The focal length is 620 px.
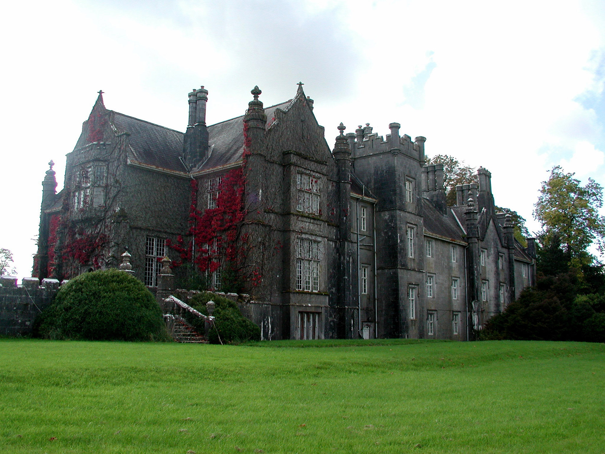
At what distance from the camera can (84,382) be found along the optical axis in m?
10.5

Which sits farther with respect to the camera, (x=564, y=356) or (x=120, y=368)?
(x=564, y=356)

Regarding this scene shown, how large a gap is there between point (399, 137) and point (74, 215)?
19.6m

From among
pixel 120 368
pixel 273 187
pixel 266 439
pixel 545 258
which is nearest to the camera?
pixel 266 439

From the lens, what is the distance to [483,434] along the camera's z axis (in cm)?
837

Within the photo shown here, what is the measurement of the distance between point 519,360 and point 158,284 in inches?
597

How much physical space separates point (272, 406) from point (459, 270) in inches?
1510

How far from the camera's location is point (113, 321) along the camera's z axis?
20.8 m

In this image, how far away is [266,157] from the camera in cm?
3002

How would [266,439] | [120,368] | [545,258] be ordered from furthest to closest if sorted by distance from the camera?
[545,258] → [120,368] → [266,439]

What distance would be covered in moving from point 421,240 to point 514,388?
26.8 meters

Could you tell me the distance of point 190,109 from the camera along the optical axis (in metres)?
34.7

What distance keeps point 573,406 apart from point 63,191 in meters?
28.2

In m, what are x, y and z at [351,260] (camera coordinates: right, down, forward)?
(2.64, 1.80, 33.50)

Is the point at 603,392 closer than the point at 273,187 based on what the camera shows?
Yes

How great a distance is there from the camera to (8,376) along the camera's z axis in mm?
10109

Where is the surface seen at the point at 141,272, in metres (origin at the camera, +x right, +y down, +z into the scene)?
(-7.67, 2.16, 29.41)

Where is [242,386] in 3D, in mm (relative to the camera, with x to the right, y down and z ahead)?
(-1132, 3008, 11617)

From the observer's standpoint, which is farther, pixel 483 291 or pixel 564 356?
pixel 483 291

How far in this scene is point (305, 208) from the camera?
31328 mm

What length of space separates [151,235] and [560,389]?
21.5 meters

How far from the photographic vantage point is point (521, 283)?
56125mm

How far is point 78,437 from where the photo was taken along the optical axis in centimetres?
734
